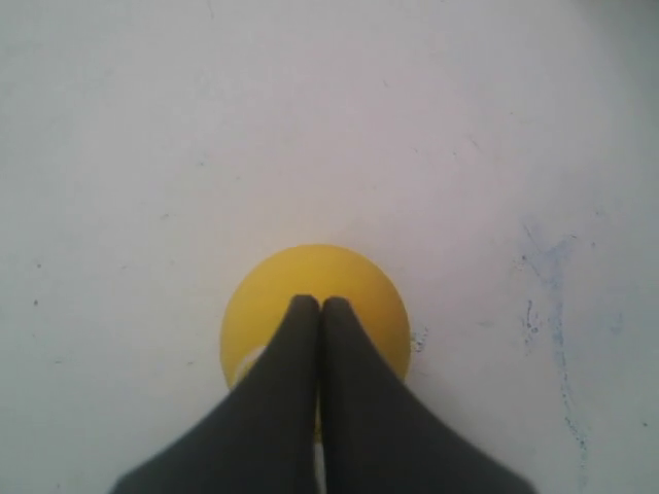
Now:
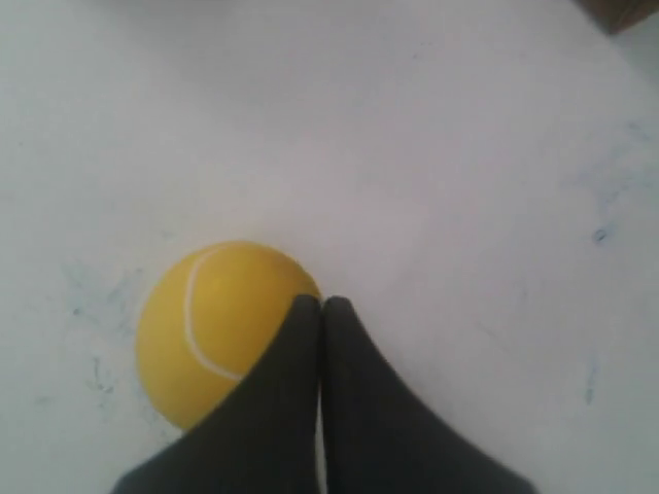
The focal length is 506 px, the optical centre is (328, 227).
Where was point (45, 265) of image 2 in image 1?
[504, 213]
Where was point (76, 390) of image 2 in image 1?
[511, 323]
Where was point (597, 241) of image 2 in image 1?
out of view
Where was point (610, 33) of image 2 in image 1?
out of view
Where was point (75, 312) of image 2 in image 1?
[520, 258]
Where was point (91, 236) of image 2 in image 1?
[542, 198]
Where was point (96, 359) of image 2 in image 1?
[530, 301]
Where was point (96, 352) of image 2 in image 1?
[531, 296]
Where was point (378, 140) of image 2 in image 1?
out of view
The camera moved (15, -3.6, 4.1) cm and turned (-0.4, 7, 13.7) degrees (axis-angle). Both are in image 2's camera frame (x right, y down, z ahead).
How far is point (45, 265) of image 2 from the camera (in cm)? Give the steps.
Match in image 1: (504, 213)
Lens distortion: small
With the camera's turn undone = (504, 213) rotated by (0.4, -7, -13.7) degrees = (429, 177)
Disparity in x = 429 - 45 = 384 px
Pixels from centre = 429 - 328 = 101 px
Depth = (focal length * move right - pixels from centre * move ahead) / disparity = (506 * 15 - 101 * 4.1) / 384 = (7590 - 414.1) / 384 = 7175.9 / 384 = 18.7 cm
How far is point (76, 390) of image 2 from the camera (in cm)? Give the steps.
Match in image 1: (511, 323)
Lens distortion: small
With the camera's turn undone = (511, 323) rotated by (0.4, -7, -13.7) degrees = (460, 279)
Disparity in x = 460 - 76 = 384 px
Pixels from centre = 460 - 328 = 132 px
Depth = (focal length * move right - pixels from centre * move ahead) / disparity = (506 * 15 - 132 * 4.1) / 384 = (7590 - 541.2) / 384 = 7048.8 / 384 = 18.4 cm
